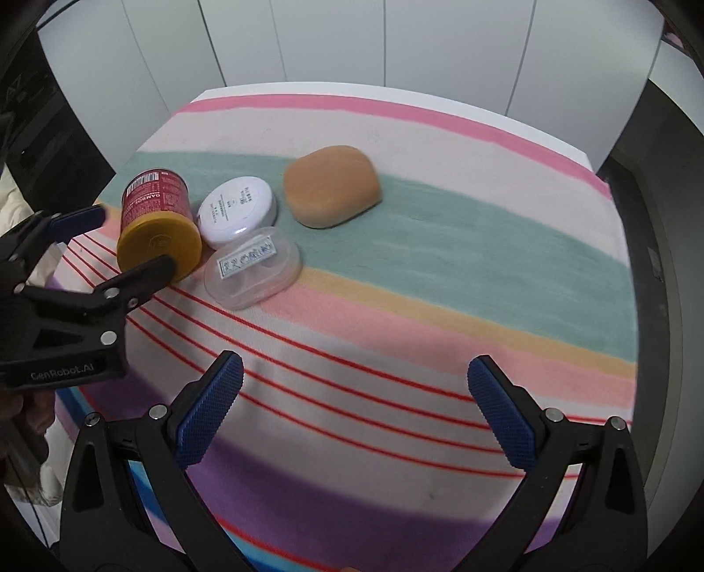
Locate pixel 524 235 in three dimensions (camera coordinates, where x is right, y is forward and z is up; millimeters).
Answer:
(116, 157, 29)

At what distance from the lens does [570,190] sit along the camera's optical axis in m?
0.176

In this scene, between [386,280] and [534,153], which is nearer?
[386,280]

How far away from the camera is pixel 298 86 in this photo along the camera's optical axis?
26.6 centimetres

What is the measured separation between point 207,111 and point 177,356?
0.998 ft

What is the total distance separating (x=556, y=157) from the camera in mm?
196

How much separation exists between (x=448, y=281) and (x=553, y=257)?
8.5cm

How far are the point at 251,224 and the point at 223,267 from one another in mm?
31

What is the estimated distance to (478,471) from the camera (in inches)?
3.91

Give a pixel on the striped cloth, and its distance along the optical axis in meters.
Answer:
(440, 273), 0.148 meters

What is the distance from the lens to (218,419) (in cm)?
8.0

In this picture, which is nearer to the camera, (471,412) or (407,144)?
(471,412)

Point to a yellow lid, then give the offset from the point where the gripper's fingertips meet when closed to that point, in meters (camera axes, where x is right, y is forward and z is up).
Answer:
[156,220], offset (-0.107, -0.014, 0.067)

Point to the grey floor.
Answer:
[644,308]

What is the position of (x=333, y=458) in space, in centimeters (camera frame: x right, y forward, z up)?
(-1.0, 10.9, -8.6)

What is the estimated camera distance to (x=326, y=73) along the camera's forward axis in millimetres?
888

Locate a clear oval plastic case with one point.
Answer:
(253, 273)

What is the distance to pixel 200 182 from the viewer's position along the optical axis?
7.74 inches

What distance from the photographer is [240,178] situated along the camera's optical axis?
171mm

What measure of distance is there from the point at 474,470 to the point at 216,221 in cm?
20.6

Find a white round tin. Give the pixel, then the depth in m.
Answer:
(238,211), 0.156 m

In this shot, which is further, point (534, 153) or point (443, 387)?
point (534, 153)
